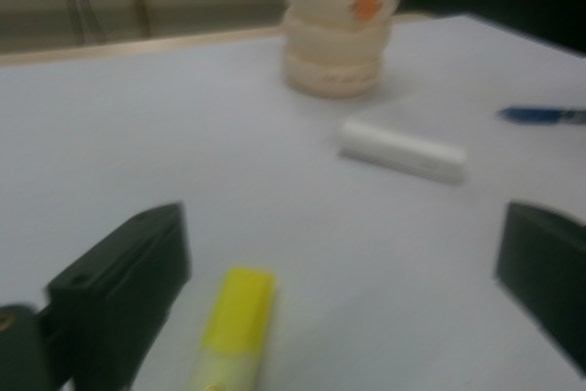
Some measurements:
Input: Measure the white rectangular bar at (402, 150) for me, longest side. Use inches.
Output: 3.4in.
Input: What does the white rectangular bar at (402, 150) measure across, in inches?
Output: 0.9in.
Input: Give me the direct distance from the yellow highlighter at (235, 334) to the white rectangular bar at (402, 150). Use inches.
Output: 6.7in.
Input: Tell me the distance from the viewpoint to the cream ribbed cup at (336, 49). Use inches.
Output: 12.0in.
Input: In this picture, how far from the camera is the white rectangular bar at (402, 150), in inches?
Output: 9.9in.
